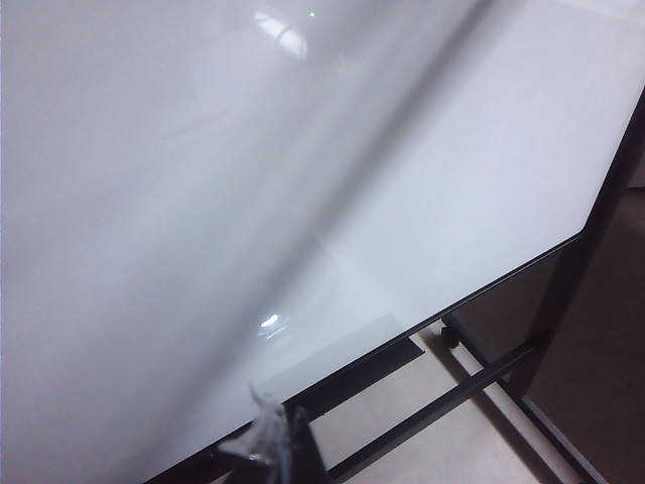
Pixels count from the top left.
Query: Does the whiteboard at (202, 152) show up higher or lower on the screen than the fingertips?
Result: higher
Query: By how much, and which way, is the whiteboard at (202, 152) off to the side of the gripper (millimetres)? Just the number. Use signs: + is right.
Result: -74
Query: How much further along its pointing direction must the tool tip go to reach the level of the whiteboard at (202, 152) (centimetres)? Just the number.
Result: 21
